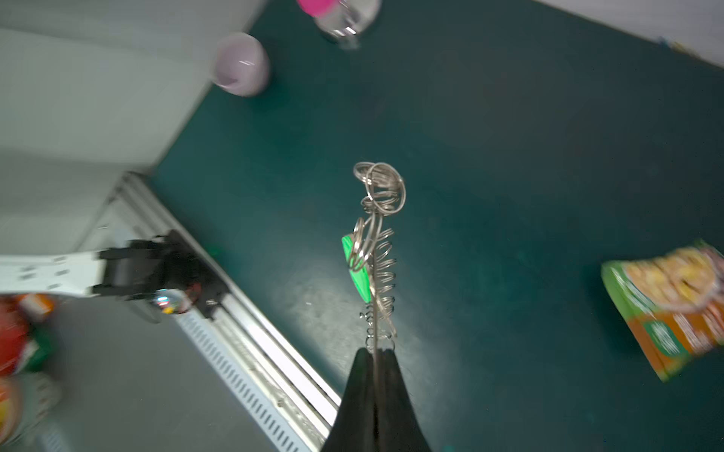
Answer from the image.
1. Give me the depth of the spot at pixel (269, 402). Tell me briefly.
It's about 43.7 centimeters away.
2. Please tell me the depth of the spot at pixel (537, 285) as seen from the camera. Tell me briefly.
38.3 centimeters or so.
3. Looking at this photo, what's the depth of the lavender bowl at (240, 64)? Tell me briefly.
The depth is 59.3 centimeters.
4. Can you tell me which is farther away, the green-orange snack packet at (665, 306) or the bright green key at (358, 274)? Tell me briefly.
That's the green-orange snack packet.
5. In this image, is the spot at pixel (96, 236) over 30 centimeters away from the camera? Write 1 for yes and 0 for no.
1
